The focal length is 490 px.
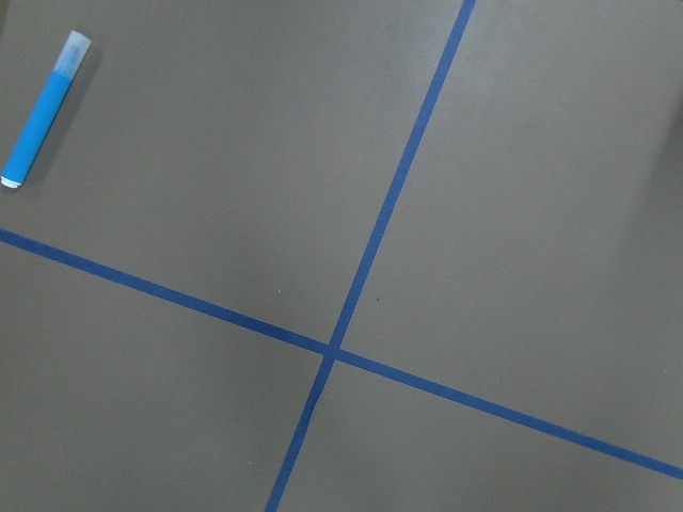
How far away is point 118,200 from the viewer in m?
0.406

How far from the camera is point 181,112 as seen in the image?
1.334 feet

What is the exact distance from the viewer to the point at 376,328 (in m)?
0.430

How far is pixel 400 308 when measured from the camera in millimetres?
431

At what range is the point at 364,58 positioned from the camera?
1.370 feet

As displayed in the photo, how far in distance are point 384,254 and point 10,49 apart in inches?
13.66

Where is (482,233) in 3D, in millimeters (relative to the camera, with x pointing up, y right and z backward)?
(19, 125, -435)

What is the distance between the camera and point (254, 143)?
41.3 centimetres

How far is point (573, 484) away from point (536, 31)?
0.412 metres

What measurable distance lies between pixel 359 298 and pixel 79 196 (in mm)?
246

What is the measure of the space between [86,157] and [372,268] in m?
0.254

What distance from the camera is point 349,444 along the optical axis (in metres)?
0.433

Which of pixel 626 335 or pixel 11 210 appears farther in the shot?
pixel 626 335

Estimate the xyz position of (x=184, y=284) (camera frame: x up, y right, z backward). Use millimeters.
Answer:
(-25, -132, -414)

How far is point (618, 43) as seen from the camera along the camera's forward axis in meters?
0.437

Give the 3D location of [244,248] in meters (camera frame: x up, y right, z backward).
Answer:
(0.005, -0.082, -0.417)

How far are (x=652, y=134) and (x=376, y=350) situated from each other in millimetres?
317

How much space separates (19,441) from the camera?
40.8 cm

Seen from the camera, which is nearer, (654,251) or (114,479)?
(114,479)

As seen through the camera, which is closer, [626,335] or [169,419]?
[169,419]

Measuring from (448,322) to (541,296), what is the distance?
88 mm
